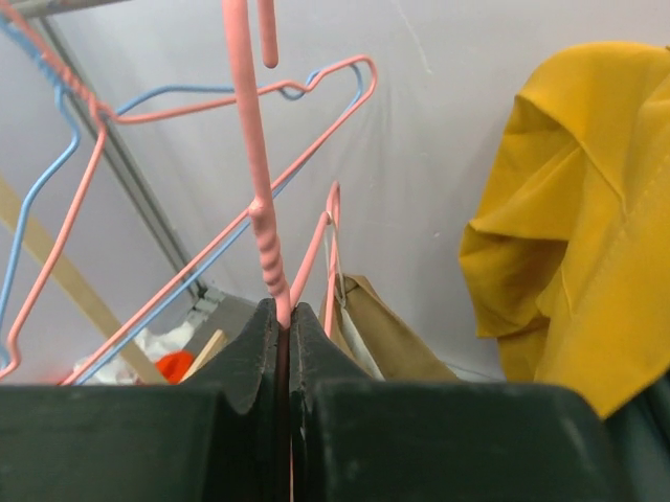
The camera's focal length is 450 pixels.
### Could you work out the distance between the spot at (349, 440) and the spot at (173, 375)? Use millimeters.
731

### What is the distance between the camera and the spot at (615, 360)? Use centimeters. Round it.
14

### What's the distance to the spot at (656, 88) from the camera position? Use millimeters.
173

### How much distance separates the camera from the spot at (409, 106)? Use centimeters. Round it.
41

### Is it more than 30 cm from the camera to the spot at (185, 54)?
Yes

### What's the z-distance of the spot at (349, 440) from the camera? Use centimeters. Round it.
3

